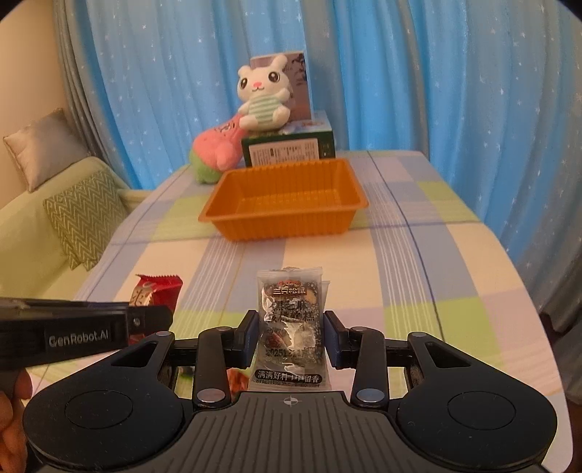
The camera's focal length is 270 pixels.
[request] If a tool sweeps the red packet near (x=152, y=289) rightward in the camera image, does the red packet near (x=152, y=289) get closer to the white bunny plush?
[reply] yes
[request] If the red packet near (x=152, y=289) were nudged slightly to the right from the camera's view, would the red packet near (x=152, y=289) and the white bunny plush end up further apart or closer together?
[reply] closer together
